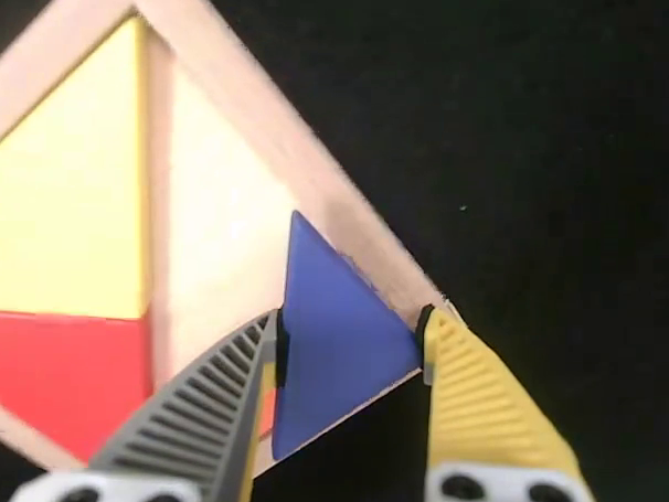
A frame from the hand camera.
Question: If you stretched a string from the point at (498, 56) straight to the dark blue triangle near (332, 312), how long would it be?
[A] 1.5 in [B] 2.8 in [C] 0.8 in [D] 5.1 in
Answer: B

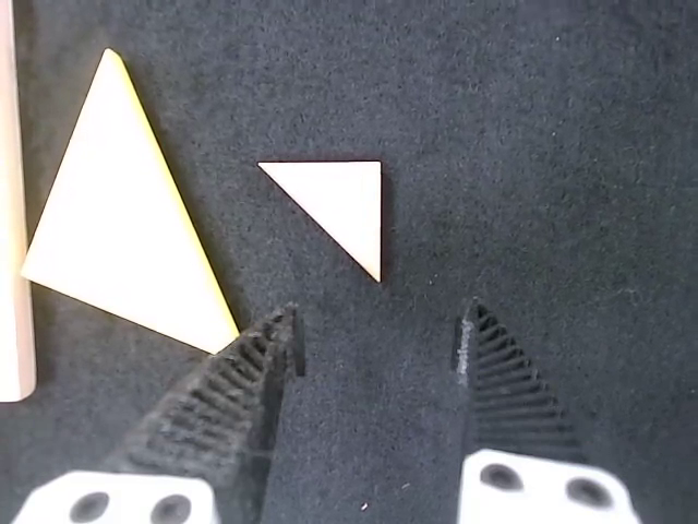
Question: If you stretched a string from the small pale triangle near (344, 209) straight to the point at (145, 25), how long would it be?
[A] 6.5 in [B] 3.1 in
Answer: B

